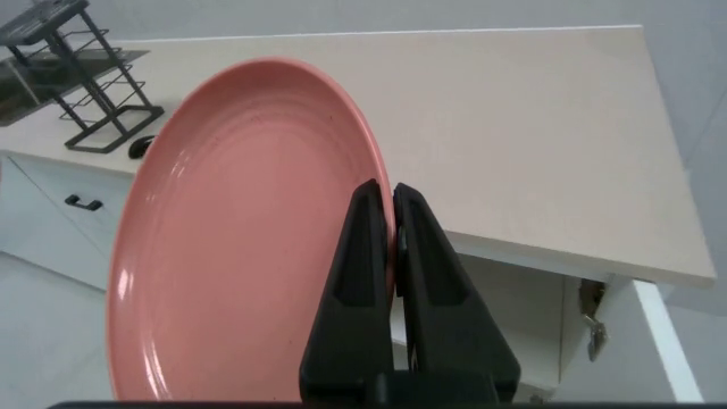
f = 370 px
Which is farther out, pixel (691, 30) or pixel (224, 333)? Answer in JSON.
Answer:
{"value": "pixel (691, 30)"}
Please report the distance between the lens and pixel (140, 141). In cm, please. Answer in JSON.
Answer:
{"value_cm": 61.2}
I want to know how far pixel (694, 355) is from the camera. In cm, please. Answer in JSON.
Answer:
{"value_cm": 90.4}
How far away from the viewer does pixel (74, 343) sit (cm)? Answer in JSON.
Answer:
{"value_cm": 130.1}
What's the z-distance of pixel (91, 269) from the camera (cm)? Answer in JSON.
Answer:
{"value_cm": 115.1}
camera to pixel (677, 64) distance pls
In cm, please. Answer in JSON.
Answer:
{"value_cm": 69.1}
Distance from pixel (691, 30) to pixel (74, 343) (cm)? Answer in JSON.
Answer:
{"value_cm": 191.0}
